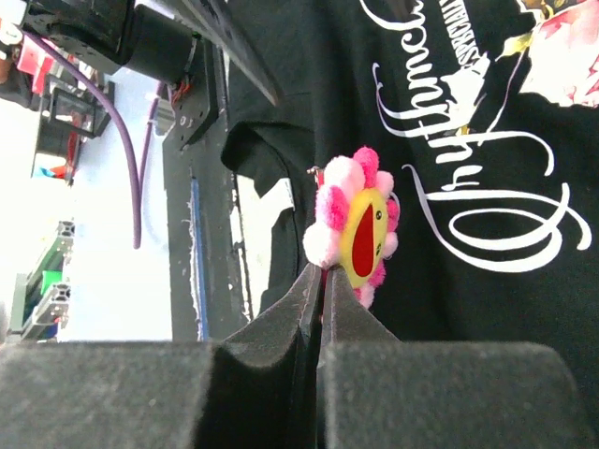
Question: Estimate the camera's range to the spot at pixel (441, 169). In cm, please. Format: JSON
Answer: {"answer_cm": 18.5}

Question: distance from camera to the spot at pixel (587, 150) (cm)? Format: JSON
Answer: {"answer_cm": 13.8}

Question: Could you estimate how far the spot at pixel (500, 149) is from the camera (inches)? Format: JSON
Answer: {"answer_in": 6.5}

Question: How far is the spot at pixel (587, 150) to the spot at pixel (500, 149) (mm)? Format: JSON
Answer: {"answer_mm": 34}

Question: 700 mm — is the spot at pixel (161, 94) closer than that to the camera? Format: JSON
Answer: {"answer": true}

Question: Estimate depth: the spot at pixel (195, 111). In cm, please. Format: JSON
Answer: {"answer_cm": 40.7}

